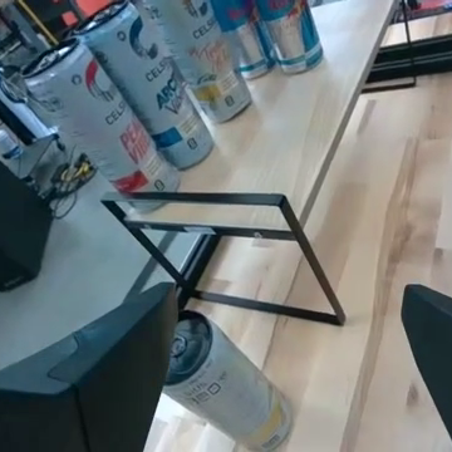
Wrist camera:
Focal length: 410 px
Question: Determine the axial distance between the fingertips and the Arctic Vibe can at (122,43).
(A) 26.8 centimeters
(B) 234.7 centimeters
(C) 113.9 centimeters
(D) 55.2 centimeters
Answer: A

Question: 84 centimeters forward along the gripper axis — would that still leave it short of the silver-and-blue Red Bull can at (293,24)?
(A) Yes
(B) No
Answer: B

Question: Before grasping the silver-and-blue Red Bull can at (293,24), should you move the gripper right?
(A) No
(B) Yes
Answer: B

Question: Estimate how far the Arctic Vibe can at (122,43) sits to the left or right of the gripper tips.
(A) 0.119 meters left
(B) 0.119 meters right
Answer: A

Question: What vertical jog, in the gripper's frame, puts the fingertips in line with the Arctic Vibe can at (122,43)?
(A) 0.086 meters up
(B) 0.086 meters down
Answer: A

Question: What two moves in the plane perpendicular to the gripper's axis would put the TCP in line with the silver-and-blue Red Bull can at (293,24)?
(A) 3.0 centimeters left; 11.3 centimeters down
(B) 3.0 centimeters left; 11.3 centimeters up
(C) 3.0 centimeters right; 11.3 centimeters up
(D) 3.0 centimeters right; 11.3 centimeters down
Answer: C

